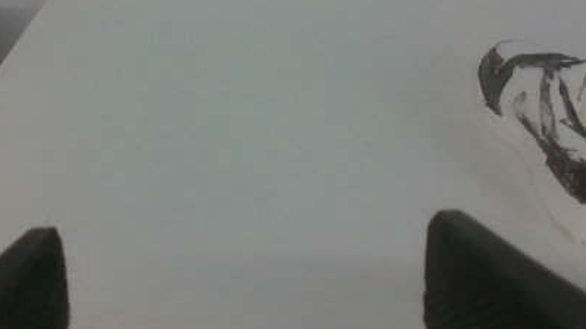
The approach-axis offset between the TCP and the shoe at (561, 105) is 0.200 metres.
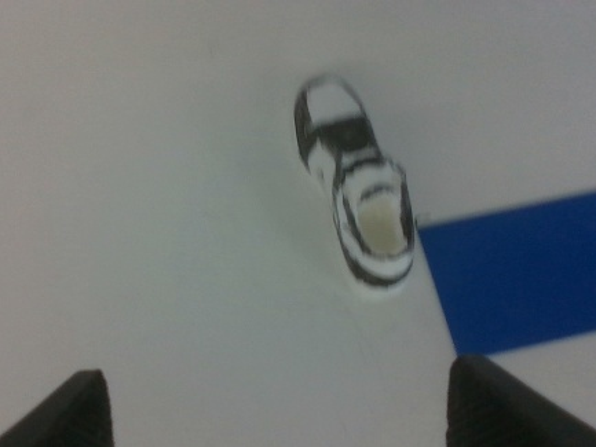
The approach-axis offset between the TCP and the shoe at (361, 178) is 0.261 metres.
